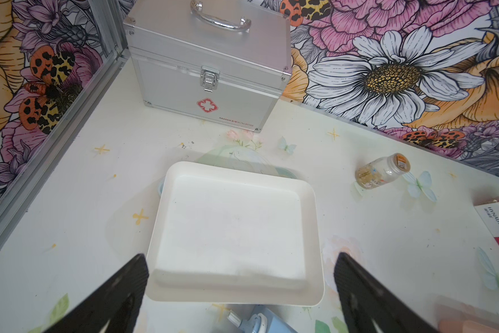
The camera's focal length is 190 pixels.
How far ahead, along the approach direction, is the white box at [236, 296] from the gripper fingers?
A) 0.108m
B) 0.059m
A
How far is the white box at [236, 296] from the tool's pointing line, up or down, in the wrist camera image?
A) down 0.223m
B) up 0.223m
A
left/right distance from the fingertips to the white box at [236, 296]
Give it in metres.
Left 0.012m
